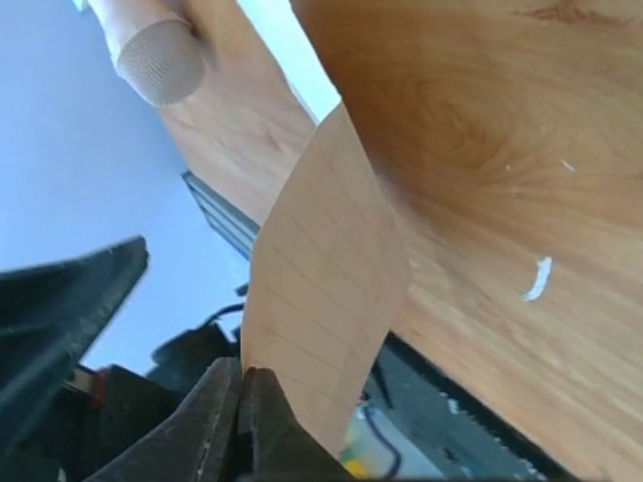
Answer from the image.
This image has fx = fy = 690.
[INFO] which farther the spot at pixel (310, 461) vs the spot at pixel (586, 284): the spot at pixel (586, 284)
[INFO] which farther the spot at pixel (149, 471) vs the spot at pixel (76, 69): the spot at pixel (76, 69)
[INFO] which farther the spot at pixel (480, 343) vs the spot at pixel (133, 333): the spot at pixel (133, 333)
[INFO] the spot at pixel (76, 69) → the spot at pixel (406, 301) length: 50.1 cm
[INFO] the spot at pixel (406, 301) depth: 34.7 cm
